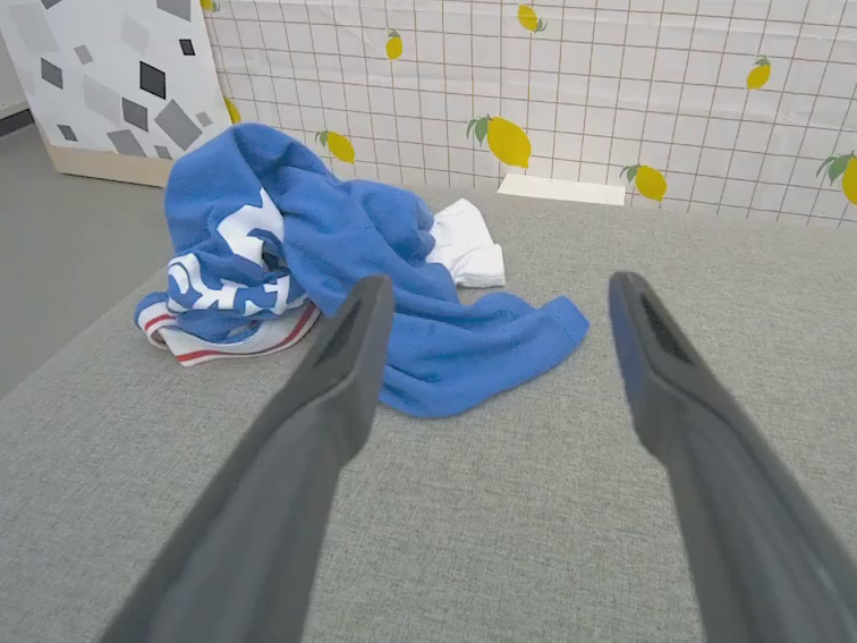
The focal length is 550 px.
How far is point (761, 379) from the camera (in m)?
0.292
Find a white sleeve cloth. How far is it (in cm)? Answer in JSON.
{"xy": [465, 251], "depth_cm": 38.1}
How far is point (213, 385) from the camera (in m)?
0.300
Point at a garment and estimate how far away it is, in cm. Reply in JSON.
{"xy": [469, 349], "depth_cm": 28.5}
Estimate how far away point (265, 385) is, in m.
0.297
